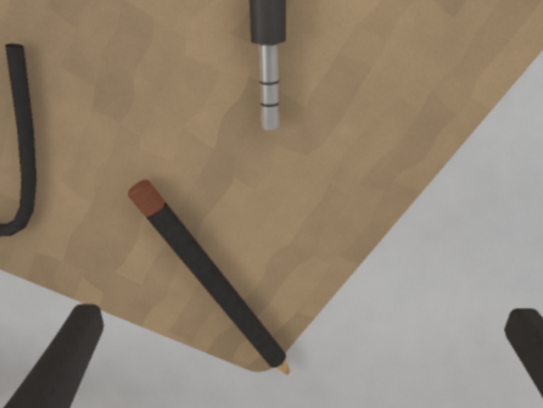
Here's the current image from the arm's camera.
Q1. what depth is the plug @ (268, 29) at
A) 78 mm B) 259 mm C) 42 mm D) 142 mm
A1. D) 142 mm

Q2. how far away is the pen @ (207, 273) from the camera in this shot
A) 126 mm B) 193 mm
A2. B) 193 mm

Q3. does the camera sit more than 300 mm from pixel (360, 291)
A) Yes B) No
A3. B) No

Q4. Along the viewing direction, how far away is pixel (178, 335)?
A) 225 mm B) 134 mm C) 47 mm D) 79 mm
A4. A) 225 mm

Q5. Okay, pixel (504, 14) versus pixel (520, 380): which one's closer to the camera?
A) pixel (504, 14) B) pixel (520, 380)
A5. A) pixel (504, 14)

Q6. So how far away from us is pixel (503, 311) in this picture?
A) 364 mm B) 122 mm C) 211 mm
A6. C) 211 mm

